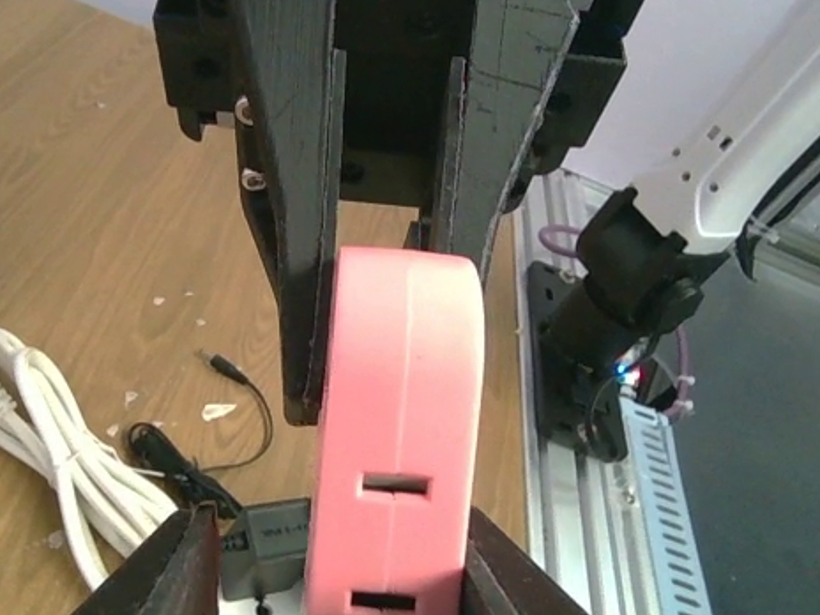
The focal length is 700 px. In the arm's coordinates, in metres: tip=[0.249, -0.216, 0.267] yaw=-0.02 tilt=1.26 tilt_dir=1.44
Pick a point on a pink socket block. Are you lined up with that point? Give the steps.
Pink socket block: pixel (398, 435)
Going straight down, the gripper lands at: (324, 550)
Offset right in the image ≈ 0.000 m
Offset up in the image ≈ 0.001 m
Image right, in the arm's axes = (cos(yaw), sin(yaw)) = (cos(-0.02), sin(-0.02)) = (1.000, -0.020)
Image up, in the arm's axes = (-sin(yaw), cos(yaw)) = (0.020, 1.000)
Move = offset right · image right + offset up · image up = 0.000 · (1.000, -0.020) + 0.001 · (0.020, 1.000) = (0.000, 0.001) m
Target = tip + move = (0.249, -0.216) + (0.000, 0.001) = (0.249, -0.215) m
Distance to move = √(0.000² + 0.001²) = 0.001 m
Lined up (within 0.02 m)? 0.001 < 0.02, so yes
